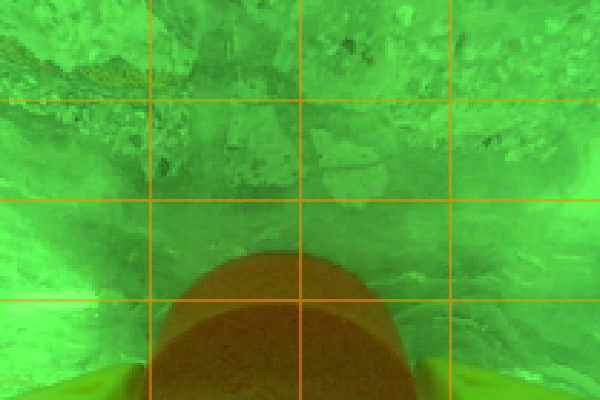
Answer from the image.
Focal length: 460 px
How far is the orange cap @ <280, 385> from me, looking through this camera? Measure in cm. ~8.0 cm.
